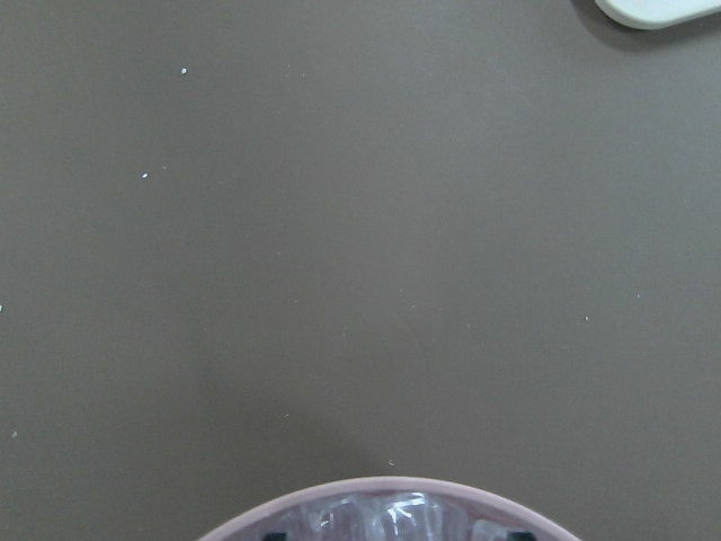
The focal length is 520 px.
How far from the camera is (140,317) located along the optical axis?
25.6 cm

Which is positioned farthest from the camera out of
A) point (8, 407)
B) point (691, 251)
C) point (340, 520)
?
point (691, 251)

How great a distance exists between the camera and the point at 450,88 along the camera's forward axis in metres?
0.30

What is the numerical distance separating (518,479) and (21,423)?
235 millimetres

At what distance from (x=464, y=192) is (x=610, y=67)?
125 millimetres

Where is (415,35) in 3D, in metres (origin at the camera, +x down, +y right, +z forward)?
(-0.140, 0.032, 0.308)

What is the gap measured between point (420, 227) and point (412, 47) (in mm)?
110

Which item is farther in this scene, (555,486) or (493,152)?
(493,152)

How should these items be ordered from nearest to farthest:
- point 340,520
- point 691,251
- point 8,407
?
1. point 340,520
2. point 8,407
3. point 691,251

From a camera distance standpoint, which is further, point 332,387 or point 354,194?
point 354,194

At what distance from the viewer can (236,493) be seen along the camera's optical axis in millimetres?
241

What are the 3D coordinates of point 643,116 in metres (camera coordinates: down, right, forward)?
(-0.092, 0.166, 0.308)

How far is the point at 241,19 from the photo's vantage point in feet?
0.99

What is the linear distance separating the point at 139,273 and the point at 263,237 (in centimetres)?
6.4

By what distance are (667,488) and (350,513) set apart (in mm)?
178

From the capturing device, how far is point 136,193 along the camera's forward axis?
27.1 centimetres

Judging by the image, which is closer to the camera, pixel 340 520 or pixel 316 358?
pixel 340 520

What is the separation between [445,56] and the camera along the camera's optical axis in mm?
306

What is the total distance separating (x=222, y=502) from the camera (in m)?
0.24

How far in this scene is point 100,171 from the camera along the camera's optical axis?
272mm

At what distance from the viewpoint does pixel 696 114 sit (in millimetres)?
311

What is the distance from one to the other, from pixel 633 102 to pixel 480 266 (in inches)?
5.60

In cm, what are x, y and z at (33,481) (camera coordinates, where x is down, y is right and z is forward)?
(9.4, -14.8, 23.5)
